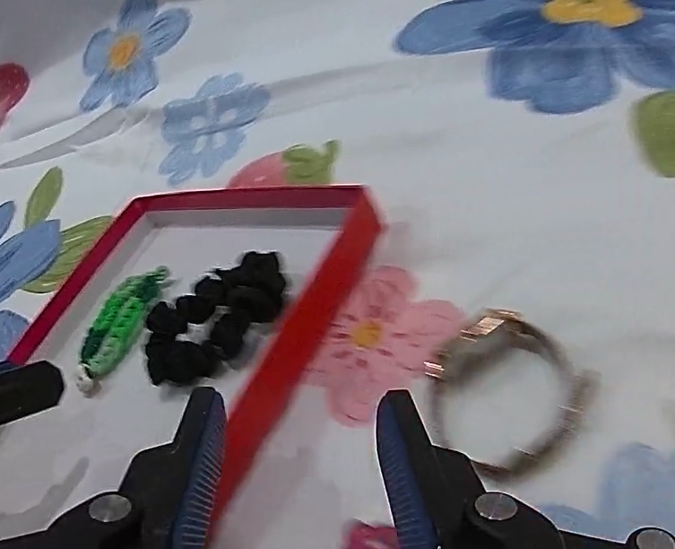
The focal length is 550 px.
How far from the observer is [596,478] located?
16.8cm

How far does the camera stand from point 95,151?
480mm

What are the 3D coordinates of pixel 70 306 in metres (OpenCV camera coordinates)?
(-0.188, 0.023, 0.358)

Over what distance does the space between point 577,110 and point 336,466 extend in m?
0.223

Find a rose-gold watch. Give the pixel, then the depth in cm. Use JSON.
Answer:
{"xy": [507, 399], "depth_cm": 20.3}

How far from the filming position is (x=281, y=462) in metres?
0.222

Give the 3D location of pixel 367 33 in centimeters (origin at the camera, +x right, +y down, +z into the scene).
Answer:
(2.6, -18.5, 39.7)

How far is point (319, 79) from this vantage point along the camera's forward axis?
15.19 inches

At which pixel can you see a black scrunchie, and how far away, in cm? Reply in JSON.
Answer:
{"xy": [216, 318], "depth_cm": 28.2}

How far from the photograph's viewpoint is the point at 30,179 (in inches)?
19.87

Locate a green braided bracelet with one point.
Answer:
[117,323]

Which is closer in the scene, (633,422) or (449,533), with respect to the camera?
(449,533)

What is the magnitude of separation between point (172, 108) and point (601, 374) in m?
0.396

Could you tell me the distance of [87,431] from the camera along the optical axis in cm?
28.0

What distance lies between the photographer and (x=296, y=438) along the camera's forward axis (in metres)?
0.228

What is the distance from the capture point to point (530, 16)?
34.2cm

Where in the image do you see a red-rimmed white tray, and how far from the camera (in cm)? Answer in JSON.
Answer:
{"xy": [337, 265], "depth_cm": 25.8}

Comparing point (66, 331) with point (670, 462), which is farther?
point (66, 331)

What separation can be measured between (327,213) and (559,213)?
124 millimetres

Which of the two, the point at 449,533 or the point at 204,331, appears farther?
the point at 204,331

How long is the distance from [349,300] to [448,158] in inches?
3.88
